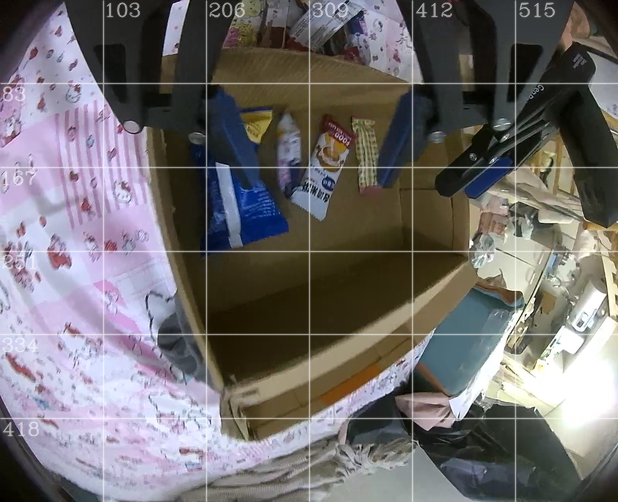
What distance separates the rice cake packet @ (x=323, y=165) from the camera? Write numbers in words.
Twenty-two centimetres
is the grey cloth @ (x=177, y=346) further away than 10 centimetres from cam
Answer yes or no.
Yes
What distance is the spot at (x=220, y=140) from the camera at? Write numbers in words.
Eight centimetres
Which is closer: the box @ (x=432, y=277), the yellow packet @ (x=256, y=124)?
The yellow packet
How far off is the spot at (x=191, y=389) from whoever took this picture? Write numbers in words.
Twenty-four centimetres
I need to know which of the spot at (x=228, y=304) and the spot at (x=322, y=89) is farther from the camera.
The spot at (x=228, y=304)
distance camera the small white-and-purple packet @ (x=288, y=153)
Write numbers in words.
Twenty centimetres
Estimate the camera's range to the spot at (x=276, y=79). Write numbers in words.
Thirteen centimetres
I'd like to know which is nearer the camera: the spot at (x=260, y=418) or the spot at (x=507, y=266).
The spot at (x=260, y=418)
